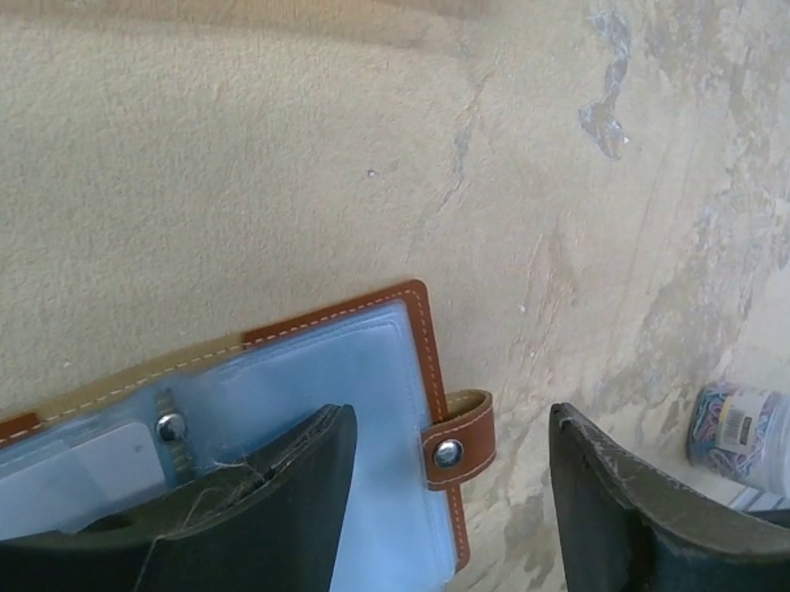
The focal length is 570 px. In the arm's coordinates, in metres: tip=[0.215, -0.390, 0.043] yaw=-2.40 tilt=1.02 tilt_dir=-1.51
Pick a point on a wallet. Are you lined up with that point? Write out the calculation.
Wallet: at (62, 466)
Going straight down, the gripper lands at: (393, 400)
Error right in the picture ≈ -0.079 m
Error up in the picture ≈ -0.001 m
Picture right, in the arm's axes = (cos(yaw), sin(yaw)) = (cos(-2.40), sin(-2.40)) = (-0.737, -0.675)
Picture up, in the arm's axes = (-sin(yaw), cos(yaw)) = (0.675, -0.737)
Move = error right * picture right + error up * picture up = -0.079 * (-0.737, -0.675) + (-0.001) * (0.675, -0.737) = (0.058, 0.054) m
Target = tip + move = (0.215, -0.390) + (0.058, 0.054) = (0.273, -0.336) m
Length of the move = sqrt(0.058^2 + 0.054^2) = 0.079 m
Lined up (within 0.02 m)? 0.079 >= 0.02, so no
